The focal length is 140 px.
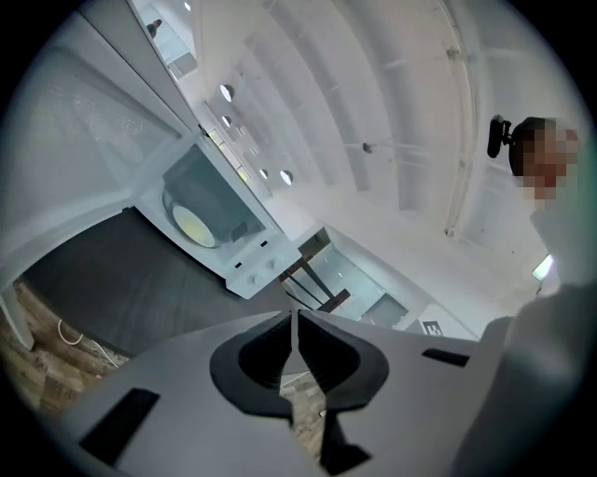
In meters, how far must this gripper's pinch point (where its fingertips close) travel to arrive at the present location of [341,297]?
2.758

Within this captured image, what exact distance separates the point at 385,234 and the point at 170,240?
3.548m

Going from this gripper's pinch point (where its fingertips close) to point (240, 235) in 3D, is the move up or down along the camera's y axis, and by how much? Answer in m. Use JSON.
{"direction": "up", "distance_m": 0.073}

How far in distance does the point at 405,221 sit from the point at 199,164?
146.88 inches

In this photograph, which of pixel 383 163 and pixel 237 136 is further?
pixel 237 136

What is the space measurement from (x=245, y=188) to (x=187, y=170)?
159 mm

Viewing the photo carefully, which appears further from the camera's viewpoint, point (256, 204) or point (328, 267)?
point (328, 267)

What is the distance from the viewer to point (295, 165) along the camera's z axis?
5417mm

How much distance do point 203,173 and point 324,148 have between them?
4.372m

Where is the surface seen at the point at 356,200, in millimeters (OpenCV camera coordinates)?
(1776, -1221, 3971)

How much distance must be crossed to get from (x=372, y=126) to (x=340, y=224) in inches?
99.28

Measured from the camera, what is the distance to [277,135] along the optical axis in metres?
4.728

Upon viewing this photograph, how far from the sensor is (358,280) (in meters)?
4.542

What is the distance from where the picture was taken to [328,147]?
352.9cm

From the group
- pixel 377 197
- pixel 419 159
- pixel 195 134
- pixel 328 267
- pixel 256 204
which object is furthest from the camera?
pixel 328 267

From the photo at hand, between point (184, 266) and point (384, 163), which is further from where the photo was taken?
point (384, 163)

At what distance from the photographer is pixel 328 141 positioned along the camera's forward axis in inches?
132.15

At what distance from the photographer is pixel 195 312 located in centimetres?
24.6

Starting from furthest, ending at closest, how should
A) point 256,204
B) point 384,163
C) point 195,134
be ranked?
point 384,163 > point 256,204 > point 195,134

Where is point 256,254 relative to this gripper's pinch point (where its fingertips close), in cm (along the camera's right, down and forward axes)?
(-13.1, -1.2, 31.0)

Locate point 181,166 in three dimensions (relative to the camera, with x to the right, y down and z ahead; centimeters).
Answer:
(-28.6, -18.6, 26.7)

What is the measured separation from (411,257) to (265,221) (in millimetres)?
3078

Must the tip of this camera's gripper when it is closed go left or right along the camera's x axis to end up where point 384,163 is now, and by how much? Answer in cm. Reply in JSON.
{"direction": "right", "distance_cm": 186.9}

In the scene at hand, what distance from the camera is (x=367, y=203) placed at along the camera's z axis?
3.686 m

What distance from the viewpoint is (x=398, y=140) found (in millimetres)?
1915

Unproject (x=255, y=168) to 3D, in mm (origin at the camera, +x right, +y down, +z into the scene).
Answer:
(-2230, -3865, 6794)

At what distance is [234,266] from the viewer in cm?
41.5
